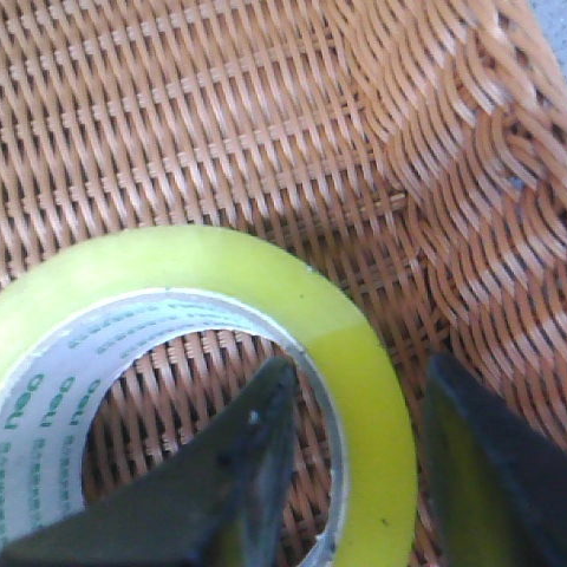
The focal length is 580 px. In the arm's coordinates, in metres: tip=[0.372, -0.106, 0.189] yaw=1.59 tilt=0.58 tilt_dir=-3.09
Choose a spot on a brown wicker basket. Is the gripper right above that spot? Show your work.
Brown wicker basket: at (403, 142)
Going straight down, the gripper lands at: (352, 423)
Offset right in the picture ≈ 0.014 m
Offset up in the picture ≈ 0.086 m
Picture right, in the arm's axes = (cos(yaw), sin(yaw)) = (cos(1.59), sin(1.59)) = (-0.019, 1.000)
Picture up, in the arm's axes = (-sin(yaw), cos(yaw)) = (-1.000, -0.019)
Move = offset right × picture right + offset up × picture up = 0.014 × (-0.019, 1.000) + 0.086 × (-1.000, -0.019) = (-0.086, 0.012) m
New position = tip + move = (0.372, -0.106) + (-0.086, 0.012) = (0.286, -0.094) m
Length of the move = √((-0.086)² + 0.012²) = 0.087 m
Lined up (within 0.02 m)? 0.087 ≥ 0.02, so no
